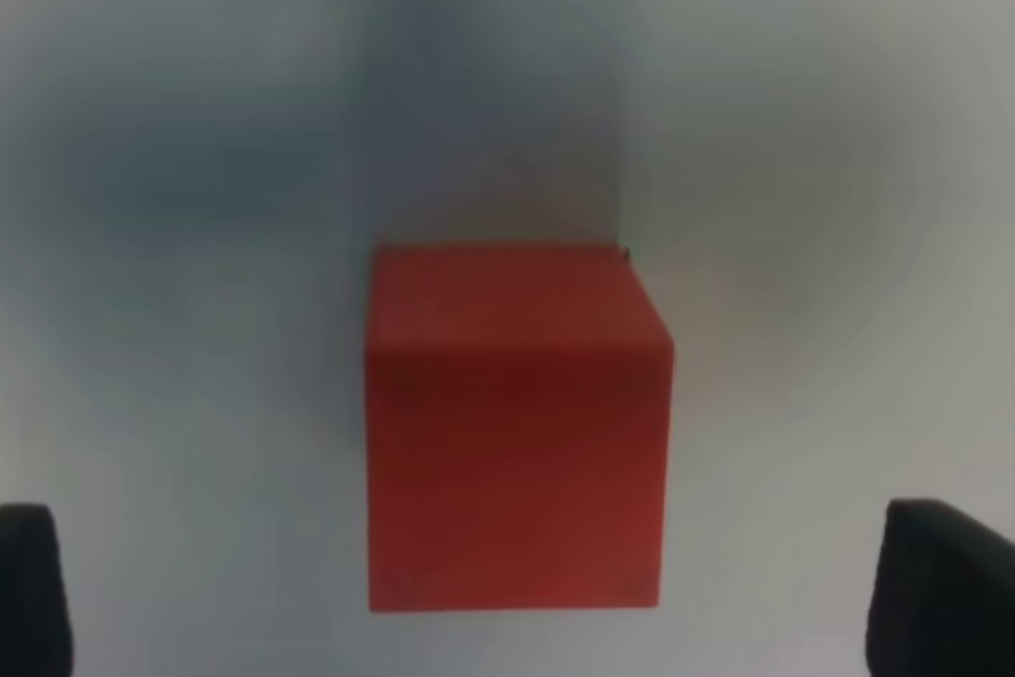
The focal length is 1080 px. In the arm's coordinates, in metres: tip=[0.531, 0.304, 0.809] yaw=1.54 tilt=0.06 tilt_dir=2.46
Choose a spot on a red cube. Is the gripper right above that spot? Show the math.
Red cube: pixel (517, 430)
Spot straight below the gripper: (471, 427)
Offset right in the image ≈ 0.006 m
Offset up in the image ≈ 0.000 m
Image right, in the arm's axes = (cos(yaw), sin(yaw)) = (cos(1.54), sin(1.54)) = (0.031, 1.000)
Image up, in the arm's axes = (-sin(yaw), cos(yaw)) = (-1.000, 0.031)
Move = offset right × image right + offset up × image up = 0.006 × (0.031, 1.000) + 0.000 × (-1.000, 0.031) = (0.000, 0.006) m
New position = tip + move = (0.531, 0.304) + (0.000, 0.006) = (0.531, 0.310) m
Length of the move = √(0.000² + 0.006²) = 0.006 m
Lined up (within 0.02 m)? 0.006 < 0.02, so yes
